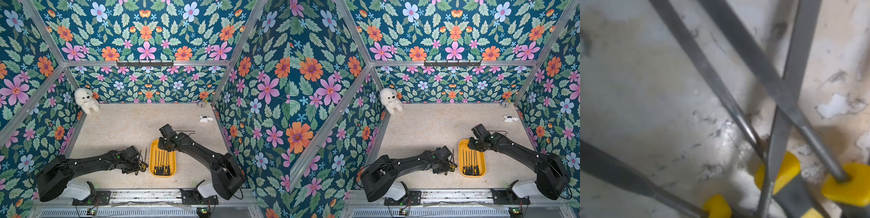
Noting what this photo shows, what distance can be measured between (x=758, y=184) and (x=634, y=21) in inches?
2.36

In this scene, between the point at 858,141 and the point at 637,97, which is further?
the point at 858,141

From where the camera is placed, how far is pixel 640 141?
76mm

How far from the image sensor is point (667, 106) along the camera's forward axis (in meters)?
0.075

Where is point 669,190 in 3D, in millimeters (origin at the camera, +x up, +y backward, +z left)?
(-26, -83, 19)

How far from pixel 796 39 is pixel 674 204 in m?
0.063

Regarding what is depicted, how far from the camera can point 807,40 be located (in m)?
0.076

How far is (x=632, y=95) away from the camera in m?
0.072

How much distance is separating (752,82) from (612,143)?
0.150ft

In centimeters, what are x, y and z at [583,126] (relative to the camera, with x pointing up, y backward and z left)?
(-0.5, -7.0, 3.8)

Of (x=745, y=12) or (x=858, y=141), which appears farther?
(x=858, y=141)

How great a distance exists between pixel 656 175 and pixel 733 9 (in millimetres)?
53

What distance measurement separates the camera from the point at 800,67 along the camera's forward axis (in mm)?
76

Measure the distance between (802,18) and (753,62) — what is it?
0.064 ft

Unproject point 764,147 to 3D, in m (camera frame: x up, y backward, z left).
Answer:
(-0.013, -0.088, -0.014)

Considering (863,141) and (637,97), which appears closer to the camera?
(637,97)

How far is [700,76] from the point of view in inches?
2.98

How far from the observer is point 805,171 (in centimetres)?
10.0

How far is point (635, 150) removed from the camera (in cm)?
7.6

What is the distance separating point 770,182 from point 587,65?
0.060 m

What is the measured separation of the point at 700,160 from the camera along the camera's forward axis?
83 mm
